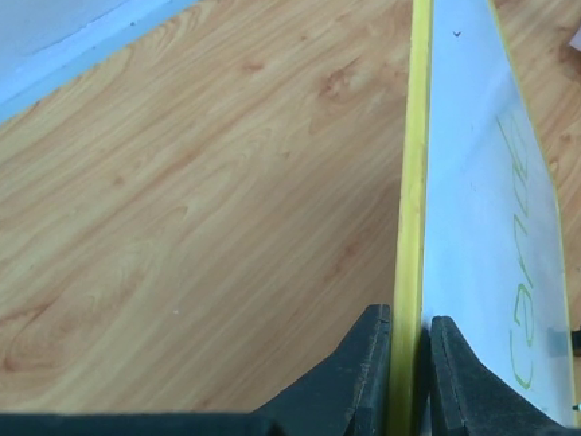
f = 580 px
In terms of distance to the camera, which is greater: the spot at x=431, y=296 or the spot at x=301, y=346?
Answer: The spot at x=301, y=346.
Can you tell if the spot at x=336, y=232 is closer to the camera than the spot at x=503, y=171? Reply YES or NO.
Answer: NO.
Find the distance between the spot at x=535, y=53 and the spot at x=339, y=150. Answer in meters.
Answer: 0.230 m.
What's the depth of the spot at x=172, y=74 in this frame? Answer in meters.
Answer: 0.511 m.
